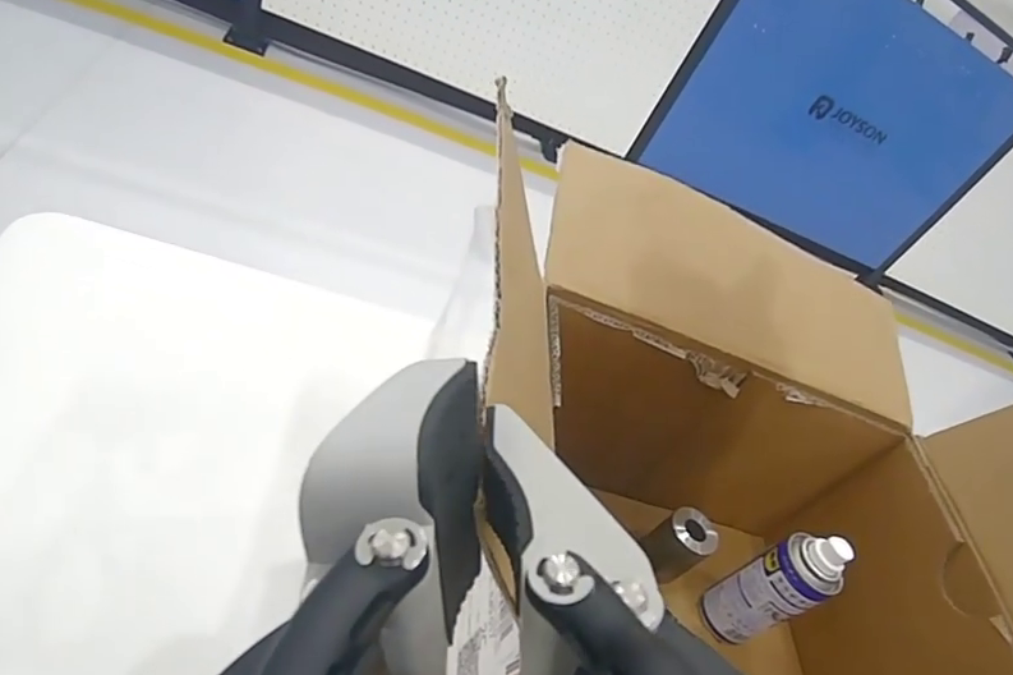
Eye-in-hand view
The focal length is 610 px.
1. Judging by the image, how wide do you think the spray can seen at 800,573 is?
0.042m
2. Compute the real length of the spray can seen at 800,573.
0.105m
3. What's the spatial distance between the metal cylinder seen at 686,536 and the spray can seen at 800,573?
0.069m
